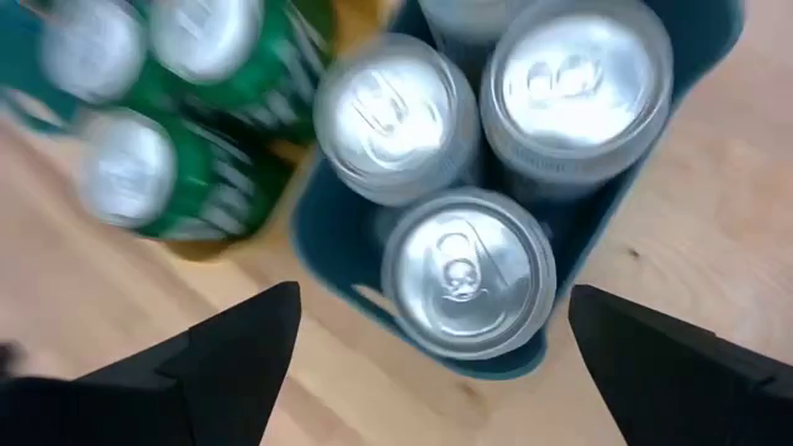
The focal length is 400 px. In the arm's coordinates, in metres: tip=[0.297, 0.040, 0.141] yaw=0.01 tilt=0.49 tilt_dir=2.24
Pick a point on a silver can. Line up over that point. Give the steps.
Silver can: at (470, 273)
Spot straight below the gripper: (455, 281)
Error right in the image ≈ 0.004 m
Error up in the image ≈ 0.003 m
Image right, in the arm's axes = (cos(yaw), sin(yaw)) = (cos(0.01), sin(0.01)) = (1.000, 0.010)
Image up, in the arm's axes = (-sin(yaw), cos(yaw)) = (-0.010, 1.000)
Move = error right * image right + error up * image up = 0.004 * (1.000, 0.010) + 0.003 * (-0.010, 1.000) = (0.004, 0.003) m
Goal = tip + move = (0.297, 0.040) + (0.004, 0.003) = (0.301, 0.043) m
Distance to move = sqrt(0.004^2 + 0.003^2) = 0.005 m
Lined up to begin with (within 0.02 m)? 0.005 < 0.02, so yes
